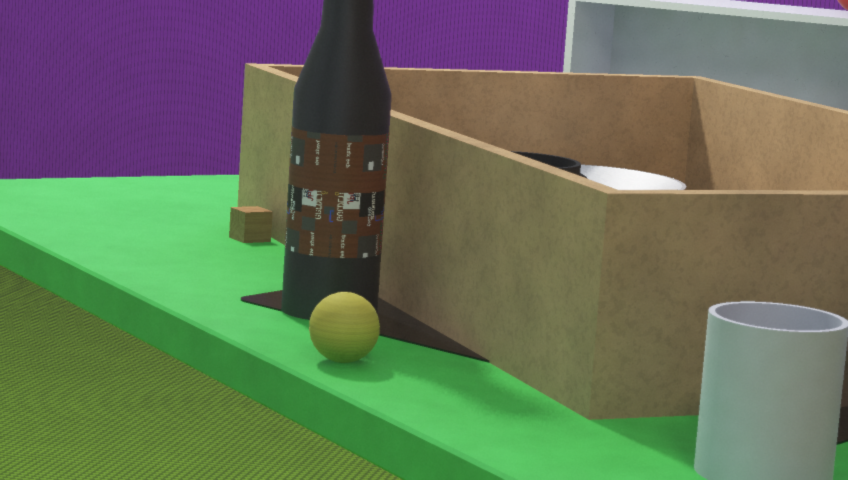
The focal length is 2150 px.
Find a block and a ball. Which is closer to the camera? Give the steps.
Block: at (250, 224), depth ≈ 156.2 cm
Ball: at (344, 327), depth ≈ 119.3 cm
Compare the depths: 119.3 < 156.2
Answer: ball
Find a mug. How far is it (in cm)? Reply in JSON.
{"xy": [770, 392], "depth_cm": 100.4}
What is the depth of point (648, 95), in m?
1.773
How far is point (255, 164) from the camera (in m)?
1.625
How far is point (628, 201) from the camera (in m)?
1.110
